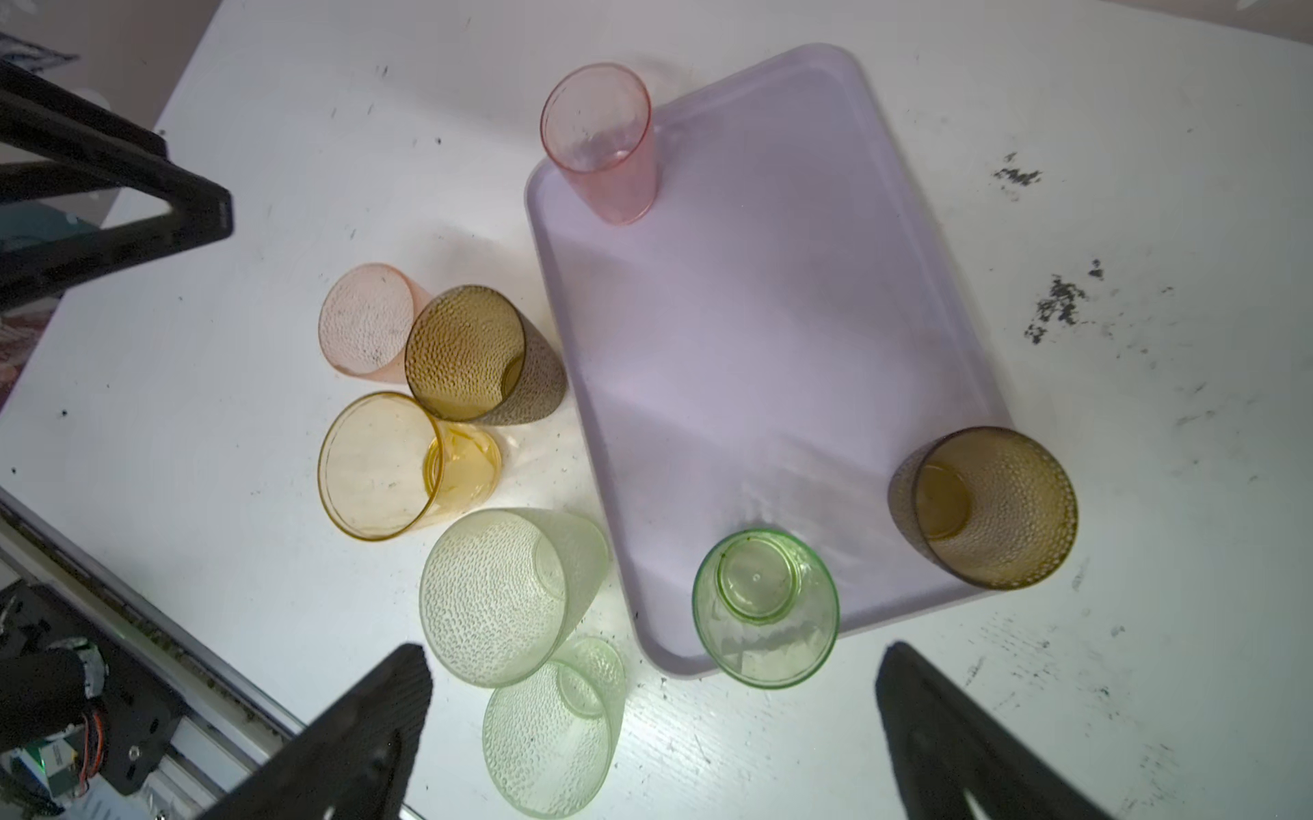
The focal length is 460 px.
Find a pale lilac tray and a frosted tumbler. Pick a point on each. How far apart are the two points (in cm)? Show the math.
Pale lilac tray: pixel (773, 348), depth ≈ 33.3 cm
Frosted tumbler: pixel (604, 183), depth ≈ 30.0 cm
Difference in the image plane ≈ 15.3 cm
Depth difference = 33.3 − 30.0 = 3.3 cm
Distance = √(difference in the image plane² + depth difference²) = √(15.3² + 3.3²) = 15.7 cm
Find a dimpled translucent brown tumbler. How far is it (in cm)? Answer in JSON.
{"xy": [982, 497], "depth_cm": 28.4}
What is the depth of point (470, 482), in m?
0.305
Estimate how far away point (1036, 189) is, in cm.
32.1
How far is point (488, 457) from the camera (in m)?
0.332
